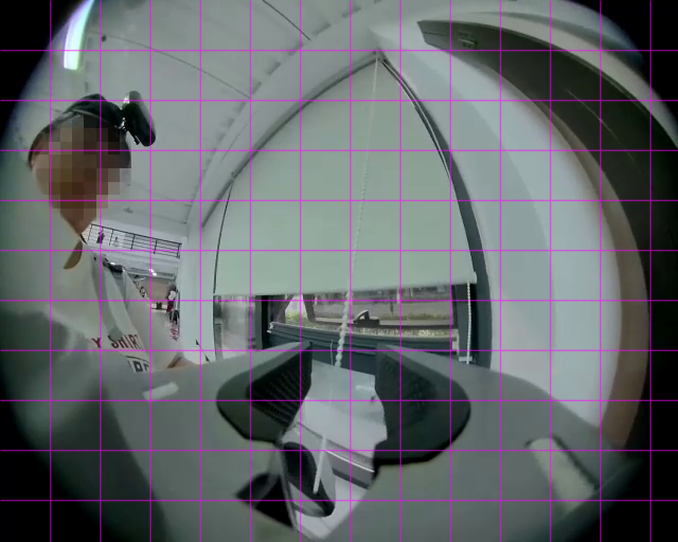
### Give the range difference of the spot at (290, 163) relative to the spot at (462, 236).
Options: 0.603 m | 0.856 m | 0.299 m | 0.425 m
0.425 m

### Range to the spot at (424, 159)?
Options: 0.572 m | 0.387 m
0.387 m

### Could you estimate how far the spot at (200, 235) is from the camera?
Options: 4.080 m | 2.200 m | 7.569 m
2.200 m

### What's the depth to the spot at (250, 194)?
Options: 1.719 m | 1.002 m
1.002 m

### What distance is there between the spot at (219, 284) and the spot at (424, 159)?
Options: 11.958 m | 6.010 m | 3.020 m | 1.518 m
1.518 m

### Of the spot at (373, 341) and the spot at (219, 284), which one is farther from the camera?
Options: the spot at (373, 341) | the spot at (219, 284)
the spot at (219, 284)

